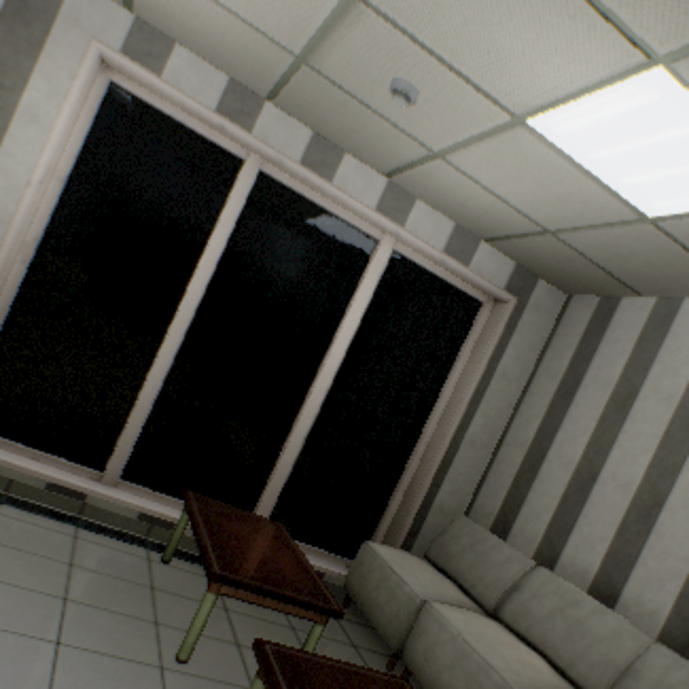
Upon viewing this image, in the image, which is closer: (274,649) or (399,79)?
(274,649)

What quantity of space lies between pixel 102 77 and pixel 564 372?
13.3ft

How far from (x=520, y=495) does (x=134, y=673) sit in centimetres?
337

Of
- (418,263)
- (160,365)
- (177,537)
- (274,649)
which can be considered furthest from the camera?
(418,263)

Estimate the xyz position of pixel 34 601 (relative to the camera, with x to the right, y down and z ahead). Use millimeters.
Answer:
(-1572, 1334, 3454)

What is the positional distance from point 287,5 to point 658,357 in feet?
10.7

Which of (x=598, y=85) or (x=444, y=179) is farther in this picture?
(x=444, y=179)

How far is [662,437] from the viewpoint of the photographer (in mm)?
4353

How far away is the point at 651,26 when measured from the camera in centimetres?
255

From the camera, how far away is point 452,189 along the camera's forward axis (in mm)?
5055

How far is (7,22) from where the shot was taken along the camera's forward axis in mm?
4772

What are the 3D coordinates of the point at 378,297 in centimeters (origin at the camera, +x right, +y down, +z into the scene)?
(31, -35, 581)

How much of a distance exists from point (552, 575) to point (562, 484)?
76 centimetres

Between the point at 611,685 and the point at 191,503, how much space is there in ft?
9.44

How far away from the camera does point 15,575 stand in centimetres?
365

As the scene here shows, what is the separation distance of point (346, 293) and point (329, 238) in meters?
0.45

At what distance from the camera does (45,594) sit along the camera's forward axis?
3.57 m

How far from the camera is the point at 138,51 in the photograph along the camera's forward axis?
16.4ft

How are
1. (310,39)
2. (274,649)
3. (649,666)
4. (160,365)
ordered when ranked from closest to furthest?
1. (274,649)
2. (649,666)
3. (310,39)
4. (160,365)

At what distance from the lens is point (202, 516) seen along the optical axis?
435 centimetres

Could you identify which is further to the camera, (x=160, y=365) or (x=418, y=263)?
(x=418, y=263)

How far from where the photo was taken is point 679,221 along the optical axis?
3778mm

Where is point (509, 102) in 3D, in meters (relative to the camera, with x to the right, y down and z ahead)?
(0.84, -1.17, 3.54)
